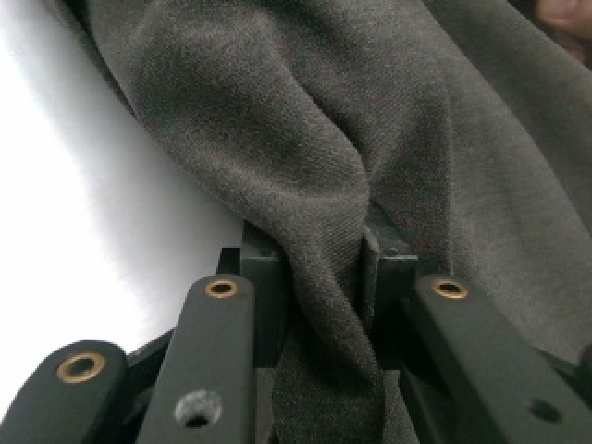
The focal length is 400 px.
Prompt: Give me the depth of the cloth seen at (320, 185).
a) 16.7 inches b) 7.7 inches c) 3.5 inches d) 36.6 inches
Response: c) 3.5 inches

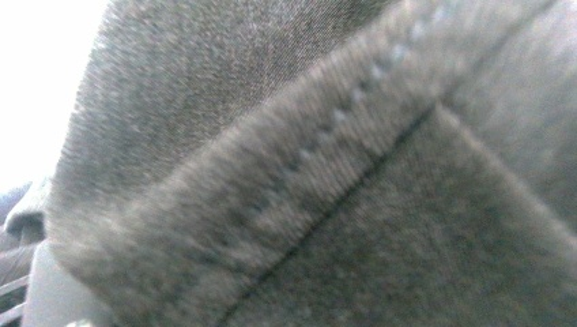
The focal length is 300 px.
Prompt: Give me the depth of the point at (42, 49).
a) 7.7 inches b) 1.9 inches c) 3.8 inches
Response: a) 7.7 inches

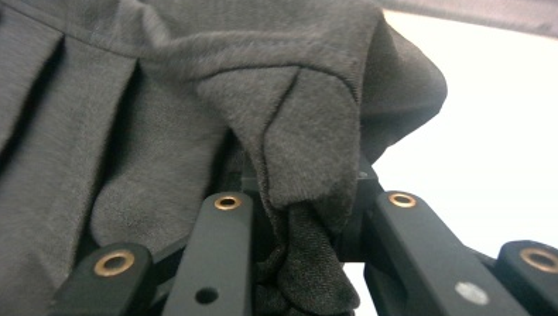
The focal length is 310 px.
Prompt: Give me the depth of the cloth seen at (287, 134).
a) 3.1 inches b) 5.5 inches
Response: a) 3.1 inches

